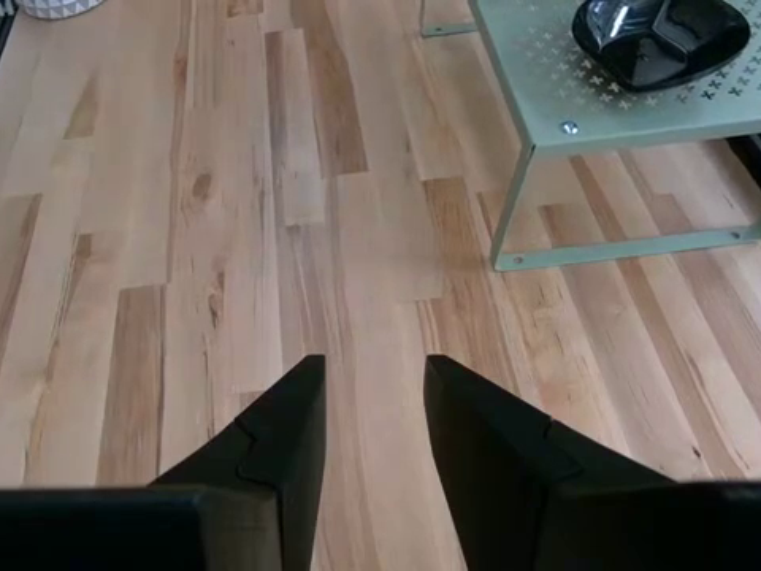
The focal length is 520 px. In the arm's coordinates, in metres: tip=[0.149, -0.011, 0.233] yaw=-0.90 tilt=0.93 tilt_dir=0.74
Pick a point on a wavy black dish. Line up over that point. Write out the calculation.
Wavy black dish: pixel (660, 42)
Spot straight below the gripper: (390, 528)
Offset right in the image ≈ 0.167 m
Offset up in the image ≈ 0.228 m
Image right, in the arm's axes = (cos(yaw), sin(yaw)) = (cos(-0.90), sin(-0.90)) = (0.622, -0.783)
Image up, in the arm's axes = (-sin(yaw), cos(yaw)) = (0.783, 0.622)
Move = offset right × image right + offset up × image up = 0.167 × (0.622, -0.783) + 0.228 × (0.783, 0.622) = (0.282, 0.011) m
New position = tip + move = (0.149, -0.011) + (0.282, 0.011) = (0.431, 0.000) m
Length of the move = √(0.282² + 0.011²) = 0.282 m
Lined up to begin with (within 0.02 m)? 0.282 ≥ 0.02, so no
